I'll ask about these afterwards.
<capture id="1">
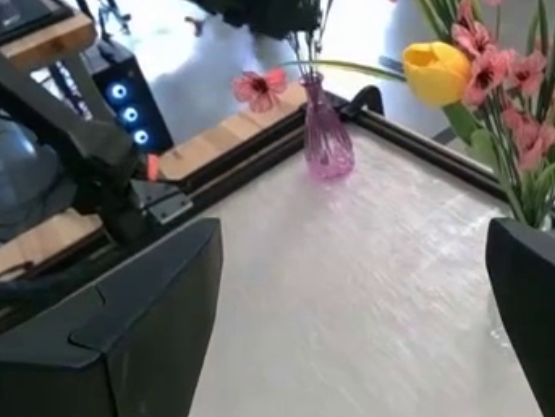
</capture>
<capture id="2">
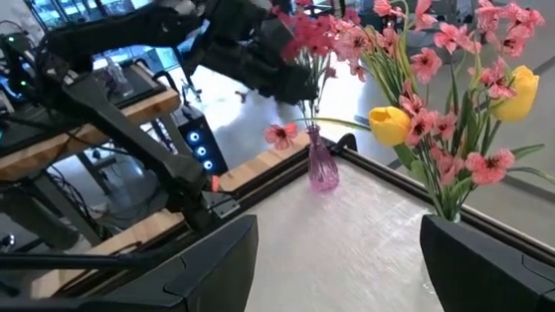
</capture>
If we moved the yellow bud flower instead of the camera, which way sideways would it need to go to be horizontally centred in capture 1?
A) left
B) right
A

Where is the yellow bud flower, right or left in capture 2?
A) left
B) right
B

